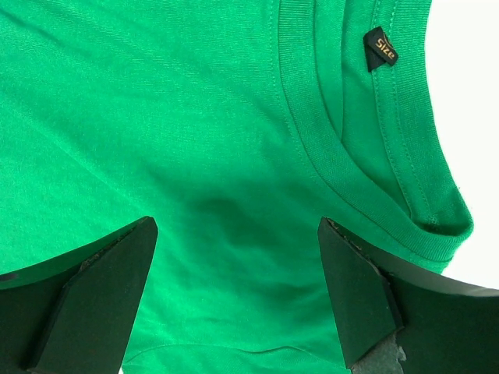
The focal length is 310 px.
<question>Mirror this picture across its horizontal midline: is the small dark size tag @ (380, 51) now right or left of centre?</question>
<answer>Right</answer>
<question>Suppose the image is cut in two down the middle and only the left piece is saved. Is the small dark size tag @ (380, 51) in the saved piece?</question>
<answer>No</answer>
